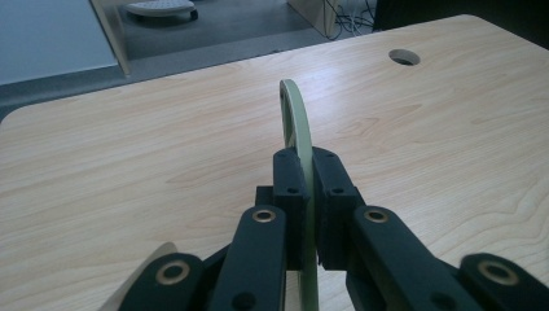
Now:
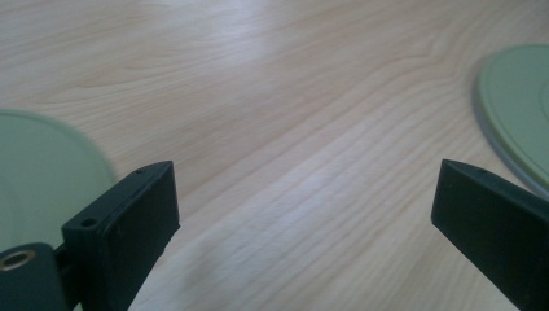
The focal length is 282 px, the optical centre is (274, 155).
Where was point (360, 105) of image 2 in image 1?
[450, 253]
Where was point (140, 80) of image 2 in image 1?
hidden
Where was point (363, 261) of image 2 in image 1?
out of view
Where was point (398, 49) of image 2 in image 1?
[485, 203]
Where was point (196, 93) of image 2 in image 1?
hidden
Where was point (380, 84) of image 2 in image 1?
[468, 235]
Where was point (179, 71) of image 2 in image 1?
hidden
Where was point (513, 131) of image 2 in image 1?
out of view
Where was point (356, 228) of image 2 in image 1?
out of view
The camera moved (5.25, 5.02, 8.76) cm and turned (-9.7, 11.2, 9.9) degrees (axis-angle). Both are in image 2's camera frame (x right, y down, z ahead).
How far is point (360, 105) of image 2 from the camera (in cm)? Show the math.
Match in image 1: (450, 253)
Lens distortion: small
With the camera's turn undone = (450, 253) rotated by (9.7, -11.2, -9.9) degrees = (385, 173)
Parallax in y = 173 - 105 = 68 px
Pixels from centre = 173 - 155 = 18 px
Depth = (focal length * move down - pixels from centre * move ahead) / parallax = (282 * 5.02 - 18 * 8.76) / 68 = (1415.64 - 157.68) / 68 = 1257.96 / 68 = 18.5 cm
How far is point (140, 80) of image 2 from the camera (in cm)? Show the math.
Match in image 1: hidden, so can't triangulate
Estimated depth ≈ 18.1 cm
